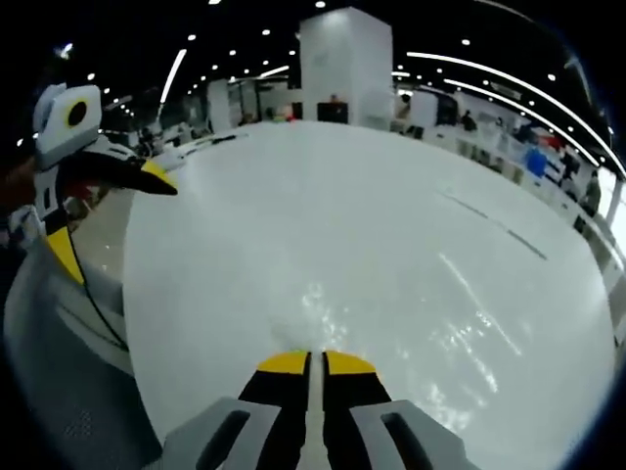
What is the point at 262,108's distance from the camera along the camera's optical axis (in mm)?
4508

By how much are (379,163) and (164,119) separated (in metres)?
5.986

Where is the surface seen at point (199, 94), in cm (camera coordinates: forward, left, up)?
(368.5, 305.3, 411.8)

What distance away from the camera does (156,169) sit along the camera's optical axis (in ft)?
0.478

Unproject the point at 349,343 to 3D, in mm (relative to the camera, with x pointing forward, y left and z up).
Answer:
(160, -30, -79)

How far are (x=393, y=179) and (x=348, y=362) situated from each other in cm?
42.2

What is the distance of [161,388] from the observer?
0.378 feet

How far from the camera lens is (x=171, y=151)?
25.58 inches

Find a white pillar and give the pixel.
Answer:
(347,64)

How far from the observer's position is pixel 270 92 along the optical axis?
4.268 metres

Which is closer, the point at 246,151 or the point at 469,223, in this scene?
the point at 469,223

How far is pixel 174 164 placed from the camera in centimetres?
60.9

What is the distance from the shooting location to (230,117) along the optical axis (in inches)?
176.02

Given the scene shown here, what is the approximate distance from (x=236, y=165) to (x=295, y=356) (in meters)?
0.558

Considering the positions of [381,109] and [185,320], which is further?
[381,109]

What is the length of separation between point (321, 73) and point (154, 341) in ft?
9.849

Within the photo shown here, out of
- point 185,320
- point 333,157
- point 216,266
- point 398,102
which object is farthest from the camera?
point 398,102

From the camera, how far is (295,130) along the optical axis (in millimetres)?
937
